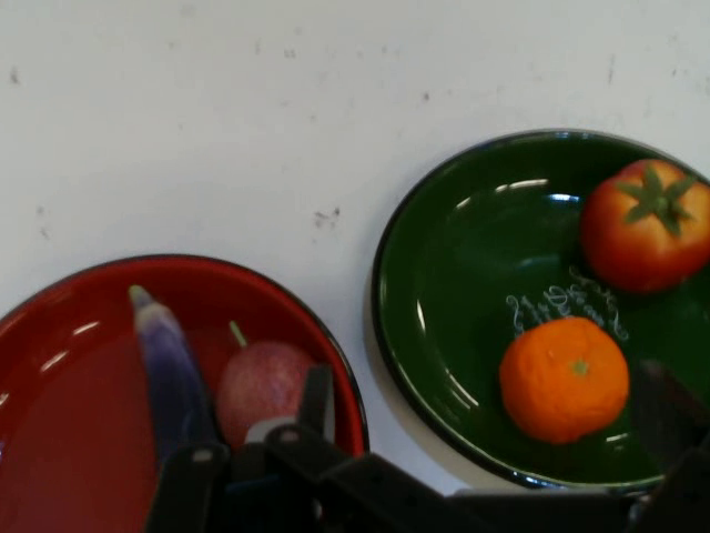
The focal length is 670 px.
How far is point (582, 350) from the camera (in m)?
0.338
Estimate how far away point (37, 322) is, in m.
0.393
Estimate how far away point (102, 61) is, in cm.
53.0
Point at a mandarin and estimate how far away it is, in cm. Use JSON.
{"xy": [563, 371], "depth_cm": 33.4}
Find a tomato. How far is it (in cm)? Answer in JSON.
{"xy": [645, 228], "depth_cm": 36.0}
